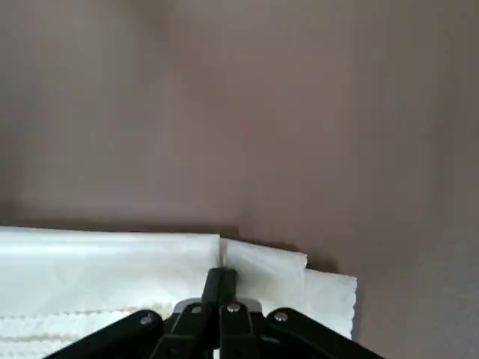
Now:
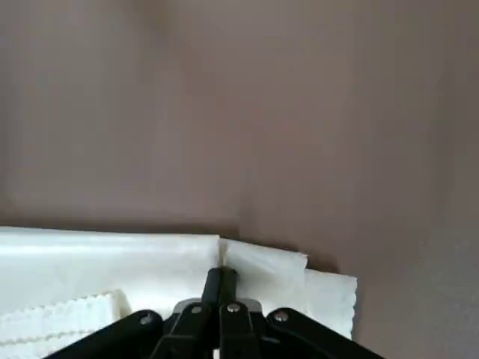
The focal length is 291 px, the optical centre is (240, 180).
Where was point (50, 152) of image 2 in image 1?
[52, 153]
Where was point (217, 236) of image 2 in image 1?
[217, 236]
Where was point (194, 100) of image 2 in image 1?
[194, 101]
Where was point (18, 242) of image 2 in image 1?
[20, 242]
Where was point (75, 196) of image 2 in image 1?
[76, 196]
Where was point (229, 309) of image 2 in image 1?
on the gripper
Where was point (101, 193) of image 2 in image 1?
[102, 193]
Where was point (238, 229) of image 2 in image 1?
[238, 229]
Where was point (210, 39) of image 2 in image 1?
[211, 40]
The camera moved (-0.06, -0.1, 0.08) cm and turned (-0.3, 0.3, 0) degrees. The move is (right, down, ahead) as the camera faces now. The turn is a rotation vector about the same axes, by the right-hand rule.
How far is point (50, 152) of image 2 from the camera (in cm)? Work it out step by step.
Same point in image 1: (52, 153)
Lens distortion: small
Without the rotation = (52, 153) rotated by (0.3, -0.3, 0) degrees = (50, 151)
Shift in y = 151 - 152 = -1 px, too small to triangulate
Depth by eye ~ 17.2 cm
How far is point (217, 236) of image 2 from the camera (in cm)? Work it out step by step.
Same point in image 1: (217, 236)
Lens distortion: small
Without the rotation = (217, 236) rotated by (0.3, -0.3, 0) degrees = (215, 234)
Shift in x = 215 - 217 = -2 px, too small to triangulate
Depth by eye ~ 15.3 cm
